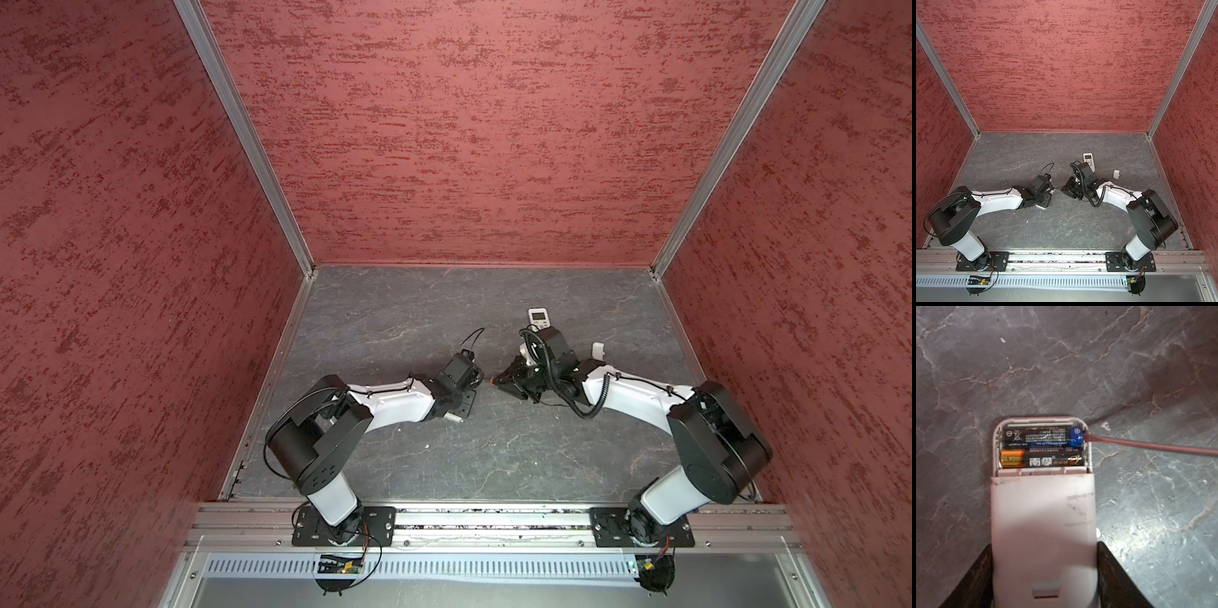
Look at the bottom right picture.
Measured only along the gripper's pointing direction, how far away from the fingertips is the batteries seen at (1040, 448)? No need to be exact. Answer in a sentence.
The remaining forward travel before the fingers are even with the batteries seen at (1040, 448) is 0.02 m.
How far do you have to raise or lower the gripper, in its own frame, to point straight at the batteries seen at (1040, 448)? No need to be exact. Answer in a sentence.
The TCP, moving up or down in the tool frame to center on the batteries seen at (1040, 448), needs to go 0.05 m up.
